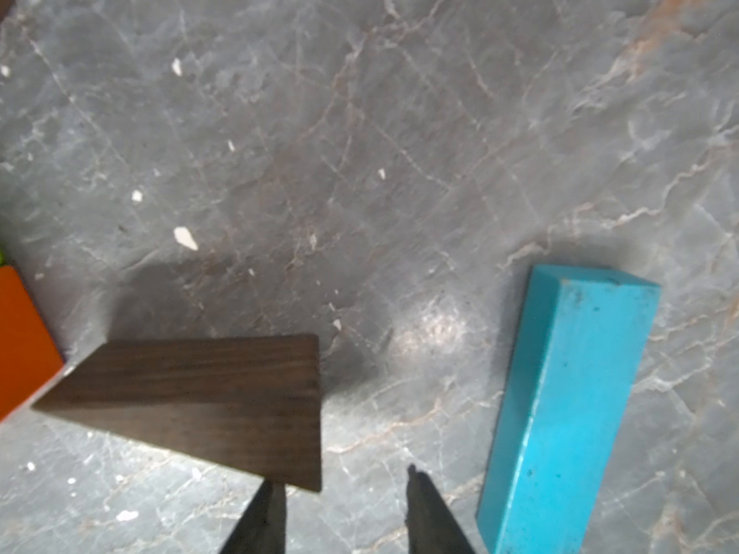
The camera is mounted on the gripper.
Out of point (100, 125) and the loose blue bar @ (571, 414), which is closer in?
point (100, 125)
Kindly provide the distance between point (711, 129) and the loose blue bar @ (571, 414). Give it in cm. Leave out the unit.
8.5
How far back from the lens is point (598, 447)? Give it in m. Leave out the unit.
0.114
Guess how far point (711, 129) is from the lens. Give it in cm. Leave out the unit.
10.9
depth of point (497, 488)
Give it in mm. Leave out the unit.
122
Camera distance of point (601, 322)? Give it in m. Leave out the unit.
0.103
